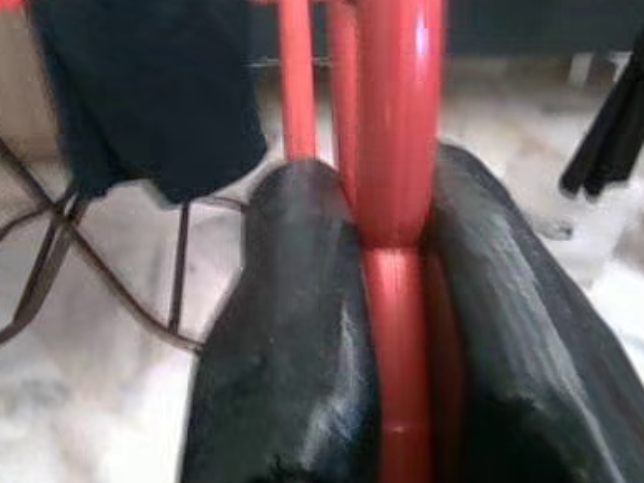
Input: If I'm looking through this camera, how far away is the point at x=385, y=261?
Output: Maybe 7.5 centimetres.
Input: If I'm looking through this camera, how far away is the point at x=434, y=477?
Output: Maybe 7.1 centimetres.
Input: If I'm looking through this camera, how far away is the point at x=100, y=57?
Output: Maybe 48.7 centimetres.
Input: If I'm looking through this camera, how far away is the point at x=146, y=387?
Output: Maybe 108.5 centimetres.
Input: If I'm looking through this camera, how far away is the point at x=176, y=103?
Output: Maybe 51.6 centimetres.
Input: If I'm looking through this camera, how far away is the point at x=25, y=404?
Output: Maybe 103.9 centimetres.
